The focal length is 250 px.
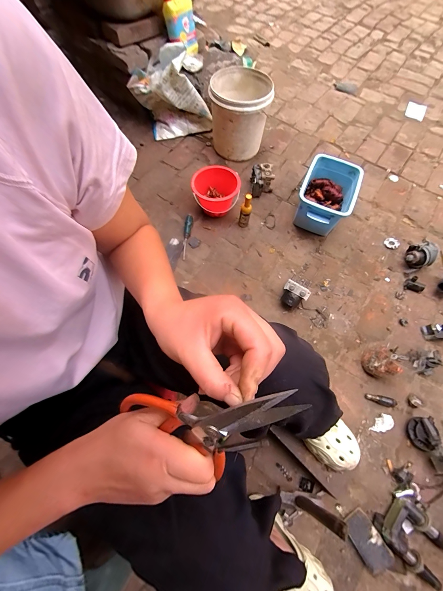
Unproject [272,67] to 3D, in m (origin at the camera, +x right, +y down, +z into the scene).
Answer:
(0.327, -1.460, 1.594)

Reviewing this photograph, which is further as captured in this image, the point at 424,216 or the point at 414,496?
the point at 424,216

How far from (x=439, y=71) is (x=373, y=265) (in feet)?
5.066

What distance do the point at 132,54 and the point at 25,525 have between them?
1504 millimetres

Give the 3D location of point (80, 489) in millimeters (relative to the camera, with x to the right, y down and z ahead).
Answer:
(-121, 167, 214)

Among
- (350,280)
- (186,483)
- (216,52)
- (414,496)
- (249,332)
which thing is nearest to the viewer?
(249,332)

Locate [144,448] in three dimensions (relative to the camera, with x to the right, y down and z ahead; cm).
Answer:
(-6.5, 12.8, 20.8)

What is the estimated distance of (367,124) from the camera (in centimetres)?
134.0

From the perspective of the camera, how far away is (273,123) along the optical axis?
1348 mm

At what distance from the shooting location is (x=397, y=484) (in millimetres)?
667

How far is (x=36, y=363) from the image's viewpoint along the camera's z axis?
0.836 feet

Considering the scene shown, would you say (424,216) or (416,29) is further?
(416,29)

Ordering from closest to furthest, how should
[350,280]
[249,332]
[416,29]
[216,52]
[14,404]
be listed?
[249,332]
[14,404]
[350,280]
[216,52]
[416,29]

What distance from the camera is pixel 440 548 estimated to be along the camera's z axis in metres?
0.617

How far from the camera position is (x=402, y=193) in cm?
112.0

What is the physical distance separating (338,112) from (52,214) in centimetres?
171.0

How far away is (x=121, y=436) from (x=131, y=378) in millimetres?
199

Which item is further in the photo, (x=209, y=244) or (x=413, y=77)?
(x=413, y=77)

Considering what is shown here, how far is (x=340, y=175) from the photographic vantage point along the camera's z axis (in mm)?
1002

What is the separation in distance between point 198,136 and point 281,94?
0.628m

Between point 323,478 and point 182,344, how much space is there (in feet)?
2.176

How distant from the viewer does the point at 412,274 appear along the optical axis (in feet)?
2.989

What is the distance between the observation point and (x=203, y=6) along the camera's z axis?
185.2 centimetres
